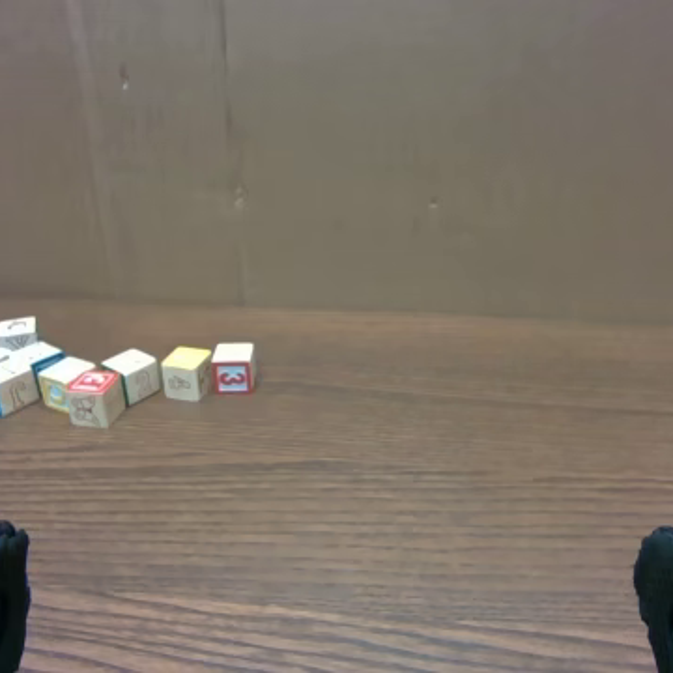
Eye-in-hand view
| fingertip-to-red-faced cube seen at (234, 365) lateral offset | 3.6 inches left. |
| gripper tip distance to the white cube seen at (135, 363) | 16.1 inches. |
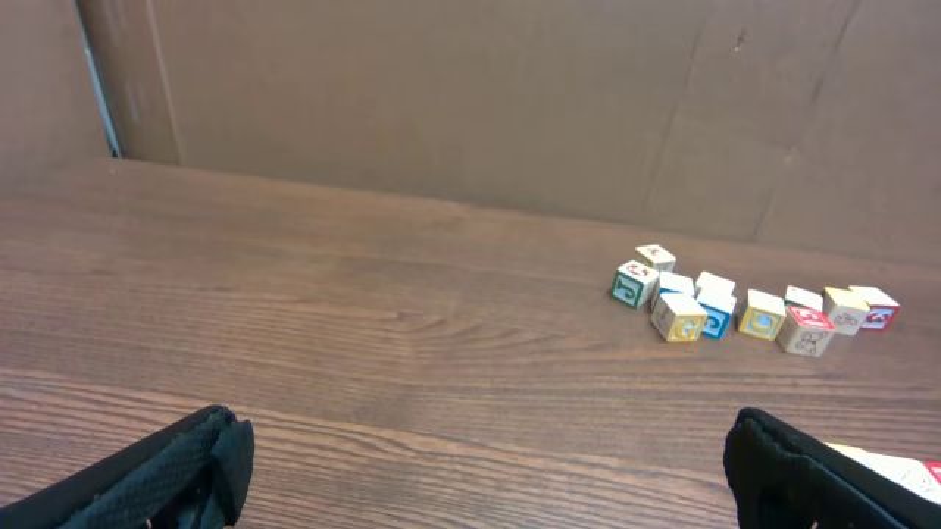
| fingertip-to-white cube seen at (655, 256) lateral offset | 7.2 inches right. |
